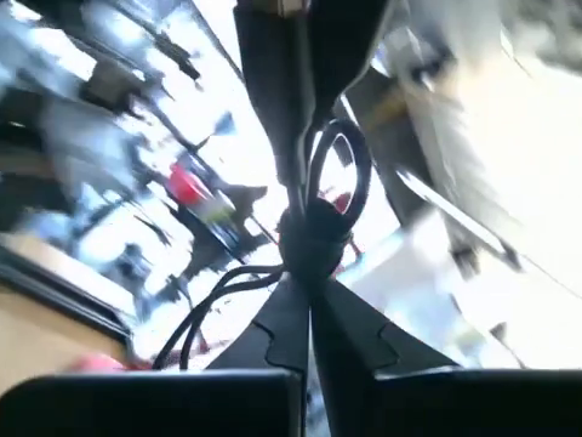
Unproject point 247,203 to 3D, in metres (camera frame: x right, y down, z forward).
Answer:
(-0.352, -0.123, 3.175)

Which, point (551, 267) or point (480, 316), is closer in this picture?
point (551, 267)

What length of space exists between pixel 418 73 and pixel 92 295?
107.41 inches

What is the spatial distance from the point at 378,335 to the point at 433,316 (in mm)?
4219

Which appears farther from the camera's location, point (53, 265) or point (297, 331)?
point (53, 265)

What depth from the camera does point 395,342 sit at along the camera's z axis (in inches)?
2.61

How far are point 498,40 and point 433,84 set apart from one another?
24.38 inches

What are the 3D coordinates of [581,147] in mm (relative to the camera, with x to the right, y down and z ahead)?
(1600, -392, 2213)

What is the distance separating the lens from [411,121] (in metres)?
3.298

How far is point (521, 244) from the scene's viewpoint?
3078mm

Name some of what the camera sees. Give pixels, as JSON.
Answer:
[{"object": "strand", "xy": [198, 318]}, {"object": "black USB cable", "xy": [314, 231]}]

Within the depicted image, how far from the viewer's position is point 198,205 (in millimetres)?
2672

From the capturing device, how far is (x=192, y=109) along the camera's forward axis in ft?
11.183

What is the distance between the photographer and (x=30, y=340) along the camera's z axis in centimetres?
61.7

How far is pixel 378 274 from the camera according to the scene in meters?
3.971

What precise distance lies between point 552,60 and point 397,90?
124.0 centimetres

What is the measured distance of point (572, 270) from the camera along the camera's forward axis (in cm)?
278.4
